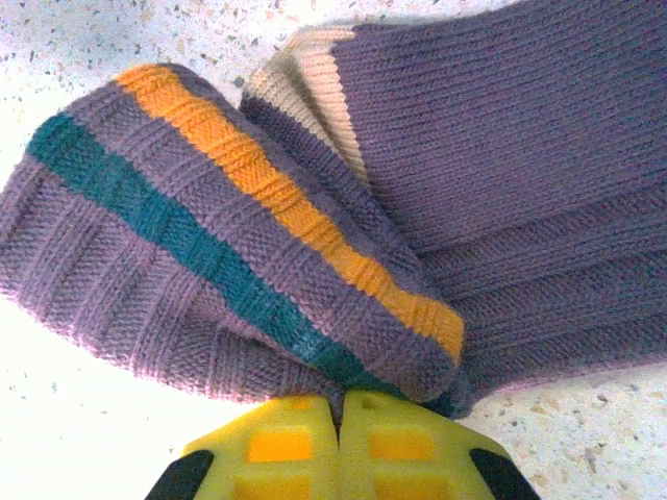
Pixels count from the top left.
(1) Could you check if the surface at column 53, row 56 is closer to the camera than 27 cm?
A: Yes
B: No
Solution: A
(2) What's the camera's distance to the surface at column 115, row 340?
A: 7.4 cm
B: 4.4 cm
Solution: A
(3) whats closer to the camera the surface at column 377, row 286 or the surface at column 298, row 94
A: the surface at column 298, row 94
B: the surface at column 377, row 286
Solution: B
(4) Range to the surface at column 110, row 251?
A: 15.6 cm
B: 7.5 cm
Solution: B
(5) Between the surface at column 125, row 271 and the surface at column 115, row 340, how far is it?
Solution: 1.3 cm.
